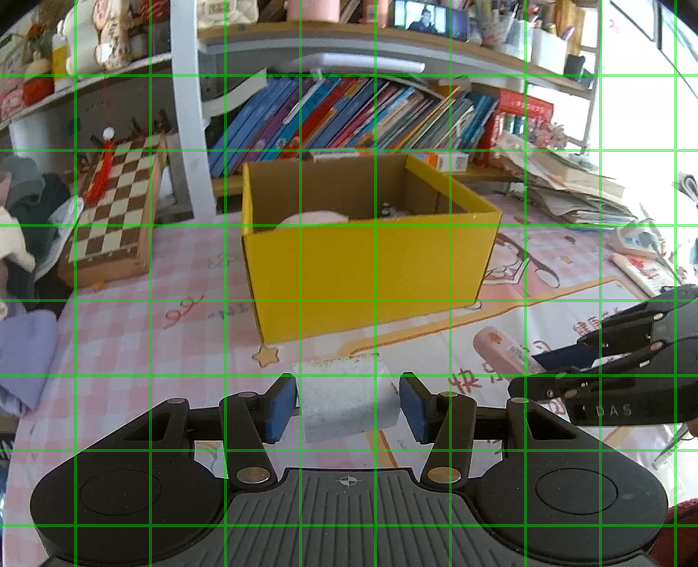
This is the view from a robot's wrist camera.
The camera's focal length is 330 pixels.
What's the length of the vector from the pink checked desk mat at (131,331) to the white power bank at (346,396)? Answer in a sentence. The distance is about 11.4 inches.
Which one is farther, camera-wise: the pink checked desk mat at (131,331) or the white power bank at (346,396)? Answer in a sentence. It's the pink checked desk mat.
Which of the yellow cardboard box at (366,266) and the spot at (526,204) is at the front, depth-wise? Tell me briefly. The yellow cardboard box at (366,266).
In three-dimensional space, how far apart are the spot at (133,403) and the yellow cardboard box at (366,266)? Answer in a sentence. I get 9.7 inches.
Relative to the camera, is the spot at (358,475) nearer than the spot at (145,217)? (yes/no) yes
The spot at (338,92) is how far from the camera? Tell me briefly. Looks like 20.8 inches.
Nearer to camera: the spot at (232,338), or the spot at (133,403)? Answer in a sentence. The spot at (133,403) is nearer.
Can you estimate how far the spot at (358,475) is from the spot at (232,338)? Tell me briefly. 10.8 inches
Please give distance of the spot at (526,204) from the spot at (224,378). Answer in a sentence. That's roughly 27.3 inches.
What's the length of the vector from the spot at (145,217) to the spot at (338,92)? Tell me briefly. approx 16.2 inches
